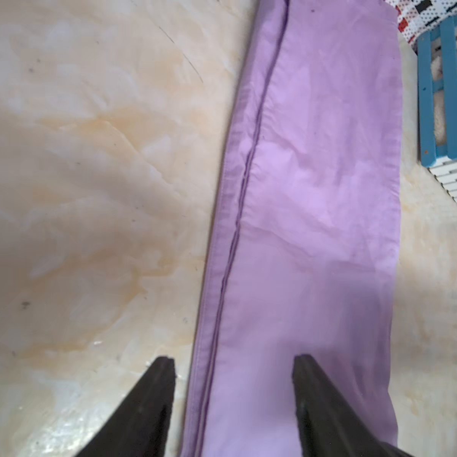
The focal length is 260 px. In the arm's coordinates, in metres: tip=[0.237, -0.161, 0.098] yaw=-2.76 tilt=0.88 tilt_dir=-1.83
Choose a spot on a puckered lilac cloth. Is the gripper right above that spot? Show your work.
Puckered lilac cloth: at (300, 273)
Going straight down, the gripper lands at: (151, 332)
Offset right in the image ~ 0.121 m
Offset up in the image ~ 0.036 m
Image right, in the arm's axes = (cos(yaw), sin(yaw)) = (cos(-2.76), sin(-2.76)) = (-0.928, -0.372)
Image up, in the arm's axes = (-sin(yaw), cos(yaw)) = (0.372, -0.928)
Move = offset right * image right + offset up * image up = 0.121 * (-0.928, -0.372) + 0.036 * (0.372, -0.928) = (-0.099, -0.078) m
Goal = tip + move = (0.237, -0.161) + (-0.099, -0.078) = (0.138, -0.239) m
Distance to move = sqrt((-0.099)**2 + (-0.078)**2) = 0.126 m
Lined up (within 0.02 m)? 0.126 >= 0.02, so no
